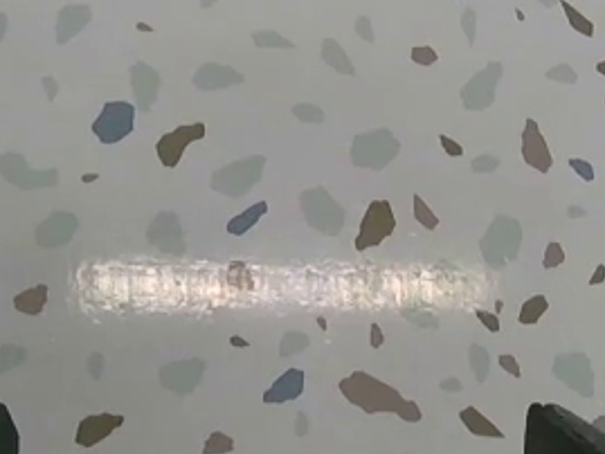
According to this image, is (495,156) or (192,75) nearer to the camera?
(192,75)

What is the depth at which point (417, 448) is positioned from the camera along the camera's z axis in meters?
0.297

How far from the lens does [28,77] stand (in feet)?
0.934

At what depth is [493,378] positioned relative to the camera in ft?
1.019

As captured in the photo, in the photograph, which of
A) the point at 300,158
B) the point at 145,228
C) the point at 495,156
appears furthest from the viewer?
the point at 495,156

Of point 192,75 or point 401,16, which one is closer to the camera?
point 192,75

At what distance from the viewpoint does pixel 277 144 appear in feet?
0.999

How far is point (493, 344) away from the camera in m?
0.313

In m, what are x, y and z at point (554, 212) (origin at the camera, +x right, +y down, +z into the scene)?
(0.095, -0.005, 0.331)

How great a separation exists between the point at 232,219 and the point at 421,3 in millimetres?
112

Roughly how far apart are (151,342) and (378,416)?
81 mm

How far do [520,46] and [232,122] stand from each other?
0.120m

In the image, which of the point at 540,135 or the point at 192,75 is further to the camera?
the point at 540,135

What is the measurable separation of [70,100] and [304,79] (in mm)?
80

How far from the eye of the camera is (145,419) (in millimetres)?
274

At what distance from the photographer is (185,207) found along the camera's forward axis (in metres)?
0.291

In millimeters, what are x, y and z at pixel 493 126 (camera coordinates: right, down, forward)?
(72, -37, 331)

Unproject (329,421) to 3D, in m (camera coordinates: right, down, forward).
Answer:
(0.009, 0.065, 0.290)

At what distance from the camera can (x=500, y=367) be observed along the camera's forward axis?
31.2 centimetres

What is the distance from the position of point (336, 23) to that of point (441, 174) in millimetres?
66

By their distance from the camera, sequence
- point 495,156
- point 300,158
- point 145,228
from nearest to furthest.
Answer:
point 145,228 < point 300,158 < point 495,156

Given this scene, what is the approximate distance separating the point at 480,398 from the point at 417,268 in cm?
5.1

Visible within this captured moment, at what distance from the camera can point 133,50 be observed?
0.973 ft
